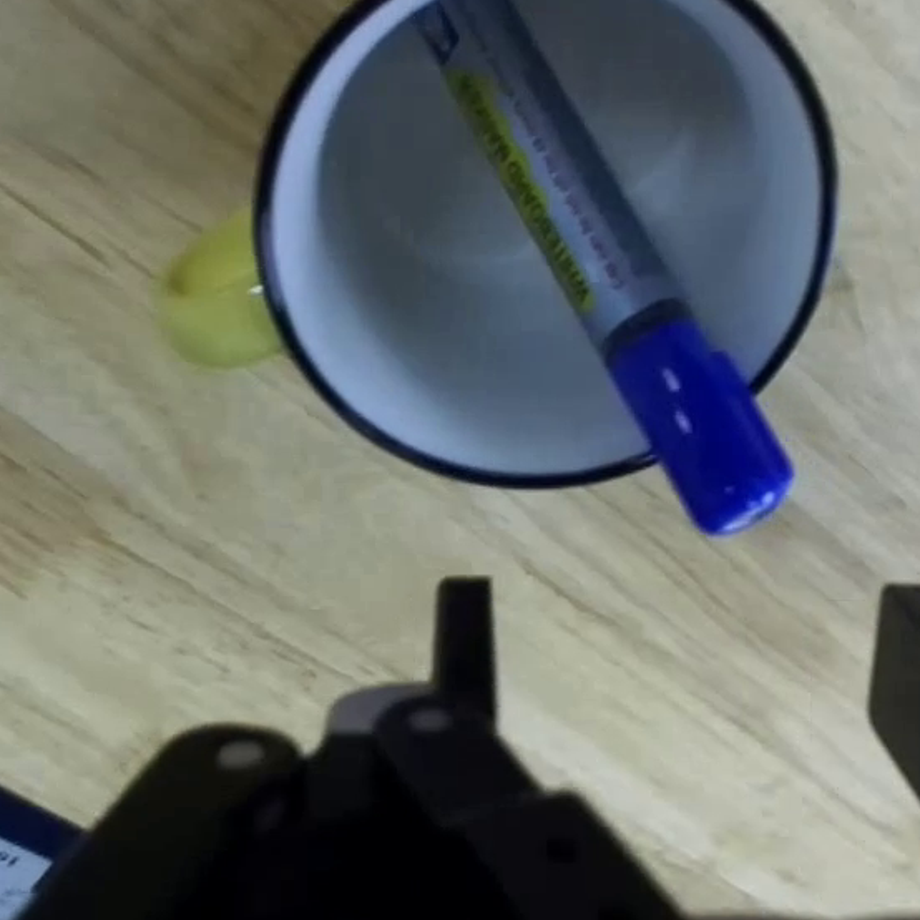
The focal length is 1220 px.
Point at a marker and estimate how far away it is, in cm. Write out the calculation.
Pixel: (685, 389)
Endpoints: (558, 283), (644, 233)
Span in the image = √((644 - 558)² + (283 - 233)²) = 99 px
Physical span ≈ 1.7 cm
Distance from the camera = focal length · physical span / span in the image = 1220 · 1.7 / 99 = 20.9 cm
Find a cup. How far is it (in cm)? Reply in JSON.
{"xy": [374, 273], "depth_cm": 25.1}
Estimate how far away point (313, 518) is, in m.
0.336
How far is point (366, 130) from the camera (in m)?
0.273
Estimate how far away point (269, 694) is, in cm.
37.2
